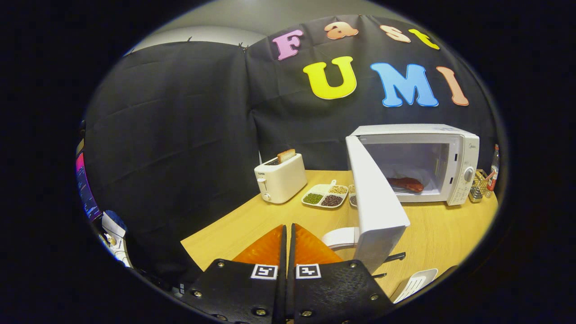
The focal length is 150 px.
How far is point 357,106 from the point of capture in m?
0.639

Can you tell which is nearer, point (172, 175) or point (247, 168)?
point (172, 175)

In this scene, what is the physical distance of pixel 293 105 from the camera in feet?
2.642

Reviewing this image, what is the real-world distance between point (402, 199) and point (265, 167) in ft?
1.501

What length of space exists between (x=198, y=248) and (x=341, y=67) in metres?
1.114

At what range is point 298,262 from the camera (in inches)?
3.17

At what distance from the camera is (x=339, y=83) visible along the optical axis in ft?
2.090

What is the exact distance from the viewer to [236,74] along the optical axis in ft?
2.567

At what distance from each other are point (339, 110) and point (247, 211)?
27.60 inches

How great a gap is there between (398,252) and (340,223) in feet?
0.622

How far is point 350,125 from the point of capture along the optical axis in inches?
27.31

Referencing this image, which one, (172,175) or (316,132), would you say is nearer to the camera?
(172,175)

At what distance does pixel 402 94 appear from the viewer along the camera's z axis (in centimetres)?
48.4

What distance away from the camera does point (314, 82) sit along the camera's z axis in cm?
70.0

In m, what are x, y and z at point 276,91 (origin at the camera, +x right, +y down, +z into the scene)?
(-0.102, -0.558, 0.820)

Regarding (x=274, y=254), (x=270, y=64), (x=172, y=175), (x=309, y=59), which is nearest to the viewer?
(x=274, y=254)

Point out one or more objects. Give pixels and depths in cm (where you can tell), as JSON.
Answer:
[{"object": "open microwave door", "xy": [375, 202]}, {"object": "food", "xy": [406, 183], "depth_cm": 34.8}]

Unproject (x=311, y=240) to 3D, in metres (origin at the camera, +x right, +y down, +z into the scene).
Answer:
(0.016, 0.071, 0.110)
